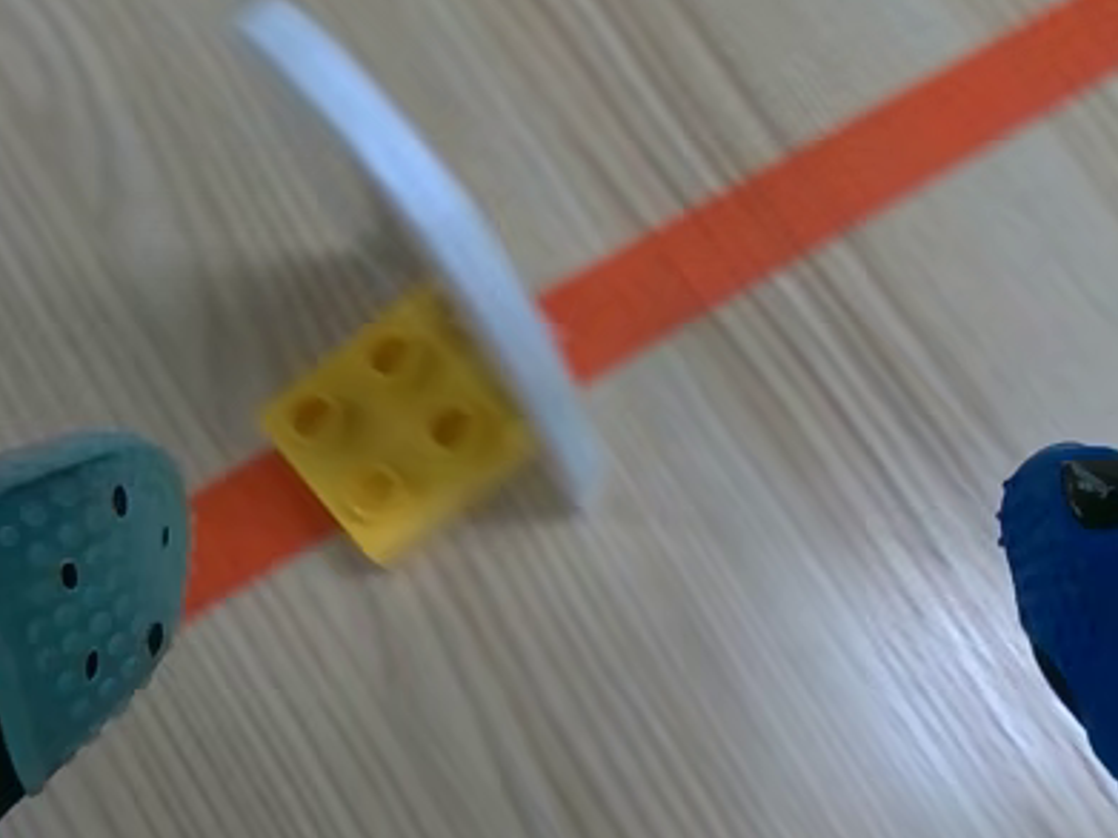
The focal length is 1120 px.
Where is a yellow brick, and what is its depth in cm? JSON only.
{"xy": [401, 430], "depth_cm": 18.9}
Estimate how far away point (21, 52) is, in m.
0.216
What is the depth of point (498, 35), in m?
0.226
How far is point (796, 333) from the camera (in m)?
0.219
